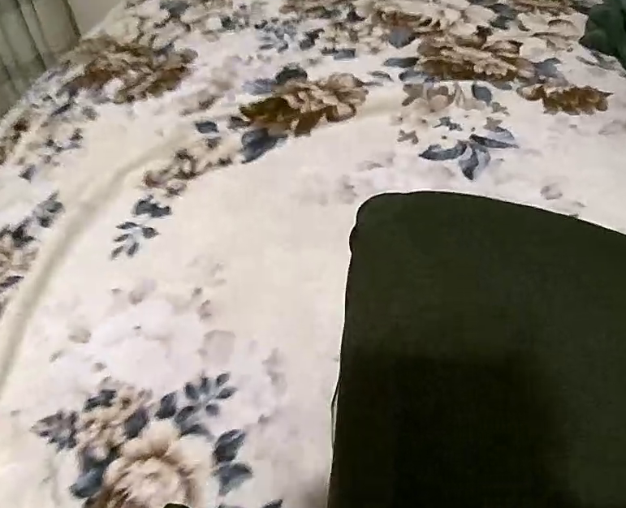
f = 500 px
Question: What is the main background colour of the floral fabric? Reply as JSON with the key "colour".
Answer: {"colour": "cream"}

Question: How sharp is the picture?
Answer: Rather soft and slightly blurry.

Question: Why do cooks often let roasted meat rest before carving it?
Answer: Resting helps the meat hold on to its juices when it is cut.

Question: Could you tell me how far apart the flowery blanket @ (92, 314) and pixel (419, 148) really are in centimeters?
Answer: 37.3

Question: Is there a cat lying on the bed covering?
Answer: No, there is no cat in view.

